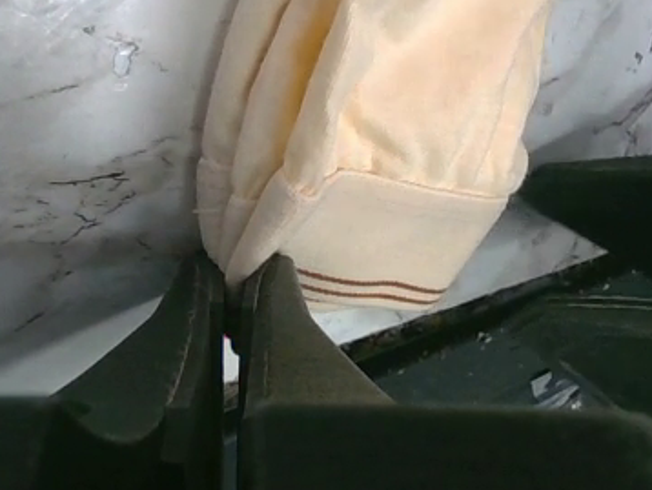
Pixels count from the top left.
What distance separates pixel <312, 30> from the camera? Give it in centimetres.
Approximately 11.9 cm.

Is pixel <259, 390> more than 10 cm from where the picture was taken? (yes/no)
No.

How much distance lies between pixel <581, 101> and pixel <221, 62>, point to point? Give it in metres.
Approximately 0.140 m.

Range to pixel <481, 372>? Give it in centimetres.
Approximately 29.2 cm.

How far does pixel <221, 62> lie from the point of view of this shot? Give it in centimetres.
Approximately 12.5 cm.

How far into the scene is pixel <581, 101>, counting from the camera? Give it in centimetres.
Approximately 22.4 cm.

